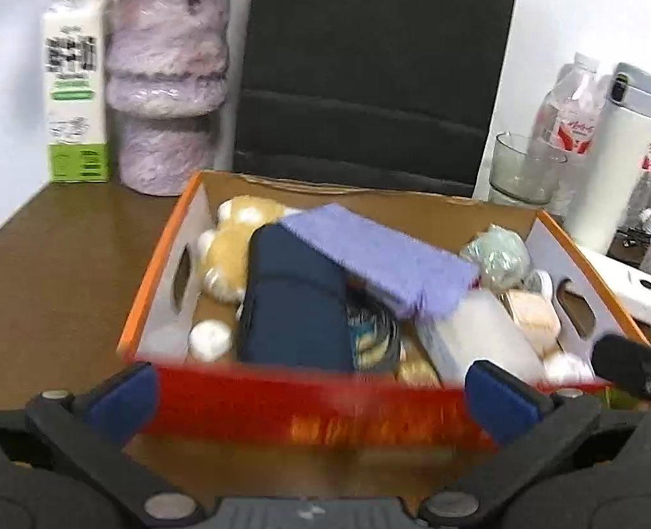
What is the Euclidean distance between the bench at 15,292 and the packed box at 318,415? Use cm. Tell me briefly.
27.5 centimeters or so.
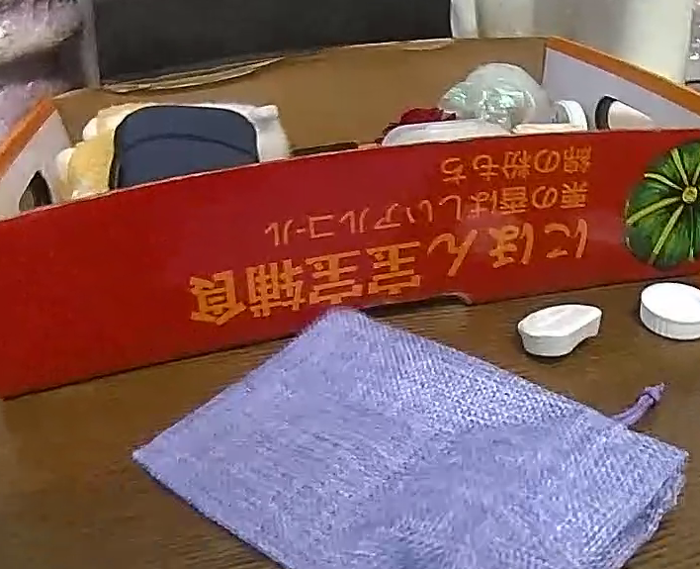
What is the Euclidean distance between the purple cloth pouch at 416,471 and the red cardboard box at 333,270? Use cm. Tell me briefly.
9.2 centimeters or so.
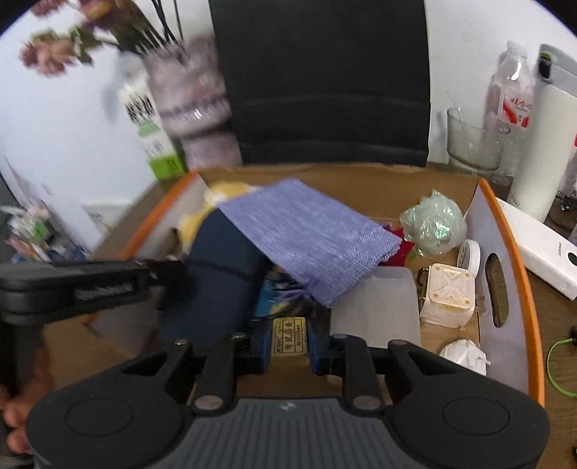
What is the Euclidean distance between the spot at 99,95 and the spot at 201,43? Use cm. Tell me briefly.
44.3 centimeters or so.
